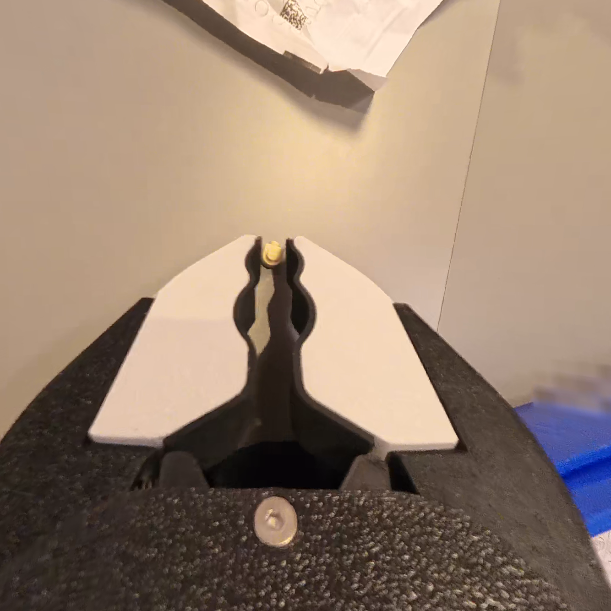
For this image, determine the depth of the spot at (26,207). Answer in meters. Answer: 0.13 meters
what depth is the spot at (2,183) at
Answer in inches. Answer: 5 inches
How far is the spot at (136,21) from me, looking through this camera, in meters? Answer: 0.15 meters
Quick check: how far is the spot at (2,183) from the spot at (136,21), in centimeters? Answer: 9 centimeters
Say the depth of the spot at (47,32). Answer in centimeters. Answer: 14 centimeters
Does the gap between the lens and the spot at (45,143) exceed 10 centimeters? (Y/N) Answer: Y
